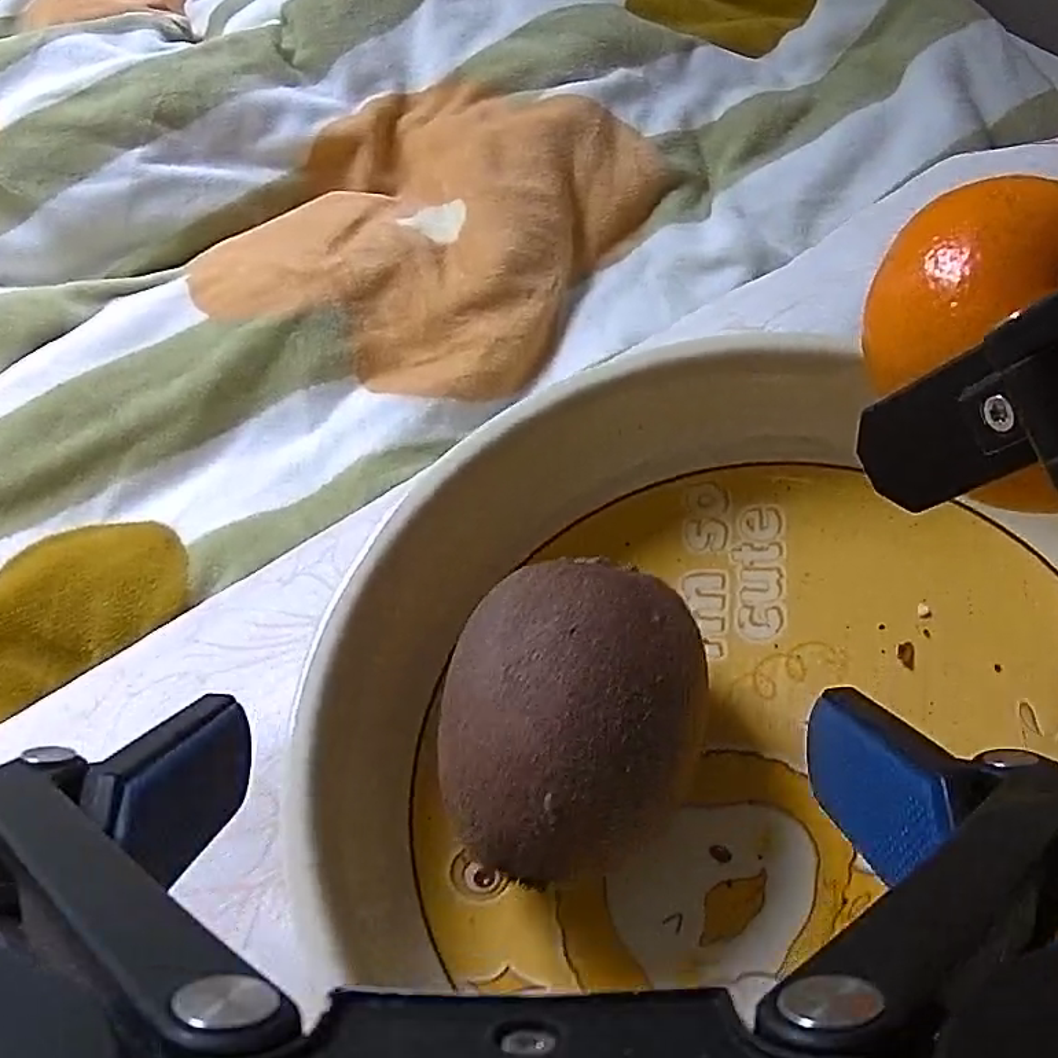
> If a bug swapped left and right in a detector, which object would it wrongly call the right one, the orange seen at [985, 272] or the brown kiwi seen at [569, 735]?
the brown kiwi
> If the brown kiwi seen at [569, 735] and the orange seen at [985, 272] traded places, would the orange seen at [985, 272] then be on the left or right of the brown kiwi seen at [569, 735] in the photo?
left
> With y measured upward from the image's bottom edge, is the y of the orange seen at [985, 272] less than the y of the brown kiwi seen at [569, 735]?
no
